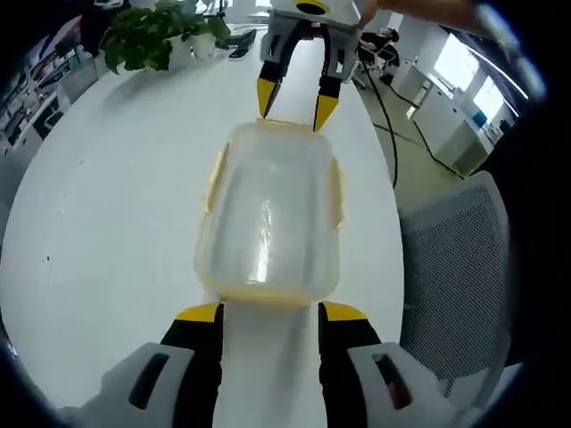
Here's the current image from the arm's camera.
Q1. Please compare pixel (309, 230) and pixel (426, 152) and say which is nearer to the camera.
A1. pixel (309, 230)

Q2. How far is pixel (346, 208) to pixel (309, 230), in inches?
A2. 2.6 inches

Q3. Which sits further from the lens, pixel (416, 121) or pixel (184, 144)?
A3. pixel (416, 121)

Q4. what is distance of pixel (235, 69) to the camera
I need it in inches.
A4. 15.3 inches

